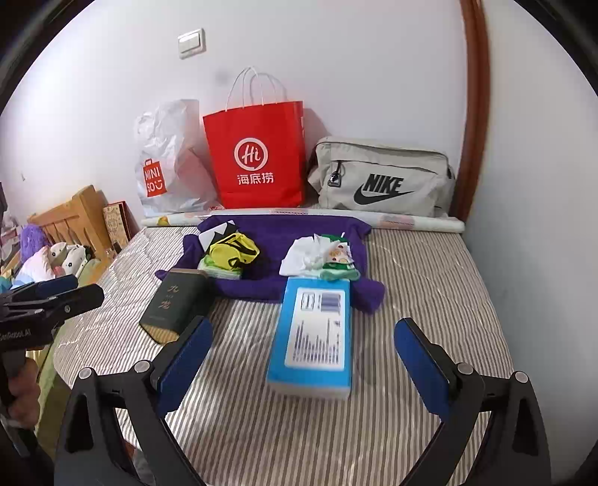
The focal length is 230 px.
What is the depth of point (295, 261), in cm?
38.0
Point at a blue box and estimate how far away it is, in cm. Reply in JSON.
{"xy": [314, 329], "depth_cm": 26.0}
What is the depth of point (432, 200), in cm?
48.9
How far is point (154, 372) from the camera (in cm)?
6.5
